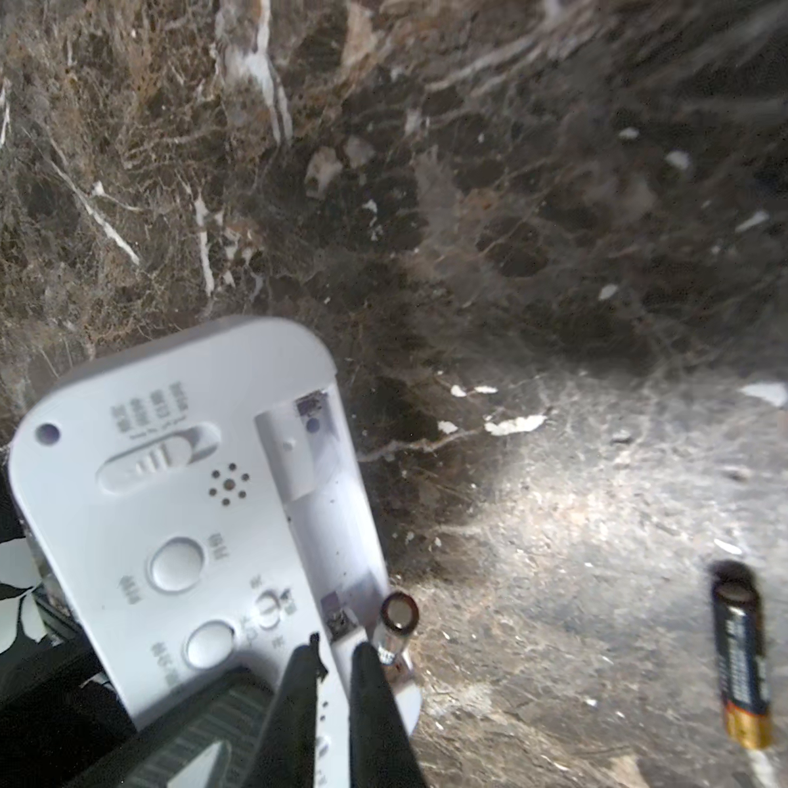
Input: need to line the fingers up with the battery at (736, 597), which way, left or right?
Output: Right.
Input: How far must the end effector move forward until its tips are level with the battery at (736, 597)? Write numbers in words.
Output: Two centimetres.
